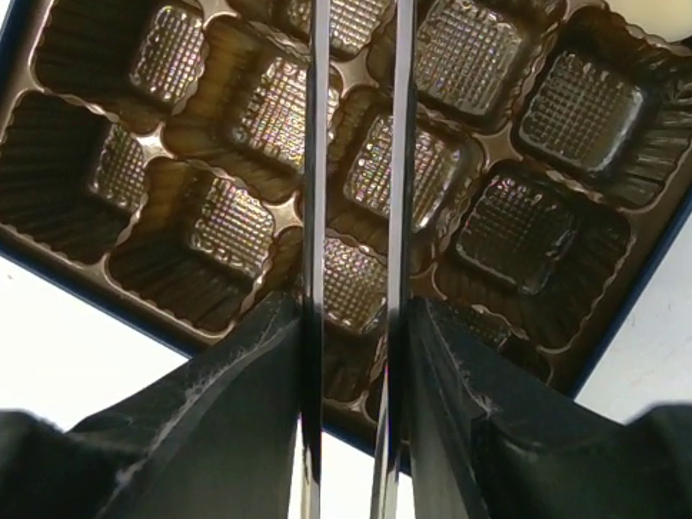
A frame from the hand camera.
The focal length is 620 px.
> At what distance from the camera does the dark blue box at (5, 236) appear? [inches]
7.2 inches
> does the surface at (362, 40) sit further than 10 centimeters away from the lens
yes
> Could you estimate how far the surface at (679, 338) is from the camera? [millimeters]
210 millimeters
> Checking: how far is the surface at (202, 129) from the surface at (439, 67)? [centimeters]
7.9 centimeters
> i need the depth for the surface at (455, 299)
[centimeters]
20.9 centimeters
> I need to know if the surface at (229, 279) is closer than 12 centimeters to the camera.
no
